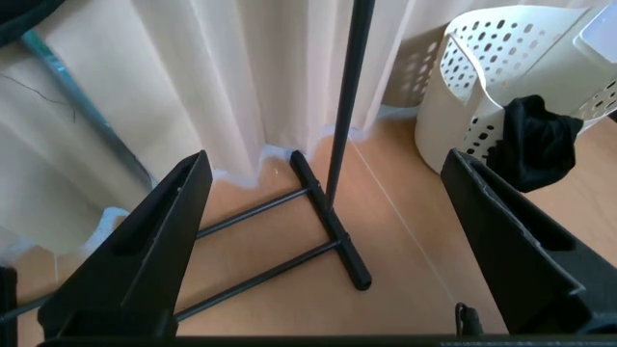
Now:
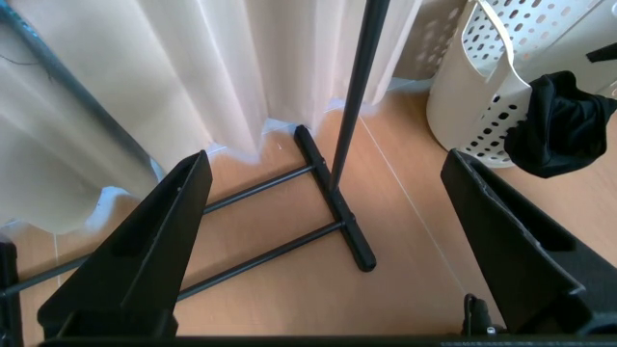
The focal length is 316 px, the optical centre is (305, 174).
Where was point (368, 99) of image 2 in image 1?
[359, 125]
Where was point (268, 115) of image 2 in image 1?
[265, 140]
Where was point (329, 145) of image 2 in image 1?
[323, 168]
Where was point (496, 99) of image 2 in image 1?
[475, 121]
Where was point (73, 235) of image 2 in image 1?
[74, 259]
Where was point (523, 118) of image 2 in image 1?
[501, 137]
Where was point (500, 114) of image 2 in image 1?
[480, 134]
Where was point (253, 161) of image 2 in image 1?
[251, 185]
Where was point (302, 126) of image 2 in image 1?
[297, 152]
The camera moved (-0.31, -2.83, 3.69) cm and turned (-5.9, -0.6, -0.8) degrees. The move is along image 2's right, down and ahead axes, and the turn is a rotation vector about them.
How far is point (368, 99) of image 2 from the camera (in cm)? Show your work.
In image 1: (359, 125)
Lens distortion: small
With the camera's turn undone = (359, 125) rotated by (5.9, 0.6, 0.8) degrees = (365, 92)
Parallax in y = 92 - 99 = -7 px, too small to triangulate
Depth by eye ≈ 88.1 cm
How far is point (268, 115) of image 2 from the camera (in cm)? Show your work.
In image 1: (265, 140)
Lens distortion: small
With the camera's turn undone = (265, 140) rotated by (5.9, 0.6, 0.8) degrees = (268, 106)
Parallax in y = 106 - 115 = -9 px, too small to triangulate
Depth by eye ≈ 85.4 cm
